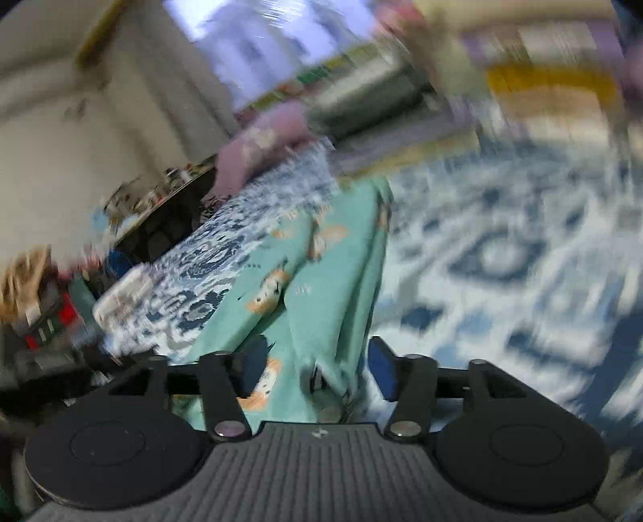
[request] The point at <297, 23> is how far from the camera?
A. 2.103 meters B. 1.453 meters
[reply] B
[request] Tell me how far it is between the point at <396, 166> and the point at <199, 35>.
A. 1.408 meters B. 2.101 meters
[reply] B
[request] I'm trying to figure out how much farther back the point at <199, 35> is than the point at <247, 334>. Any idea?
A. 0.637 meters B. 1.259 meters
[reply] B
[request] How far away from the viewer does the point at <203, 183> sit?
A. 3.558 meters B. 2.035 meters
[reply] B
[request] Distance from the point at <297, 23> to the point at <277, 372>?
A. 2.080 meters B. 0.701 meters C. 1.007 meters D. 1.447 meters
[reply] A
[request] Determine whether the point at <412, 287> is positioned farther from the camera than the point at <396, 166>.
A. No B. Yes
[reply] A
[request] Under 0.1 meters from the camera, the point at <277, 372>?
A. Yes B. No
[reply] B
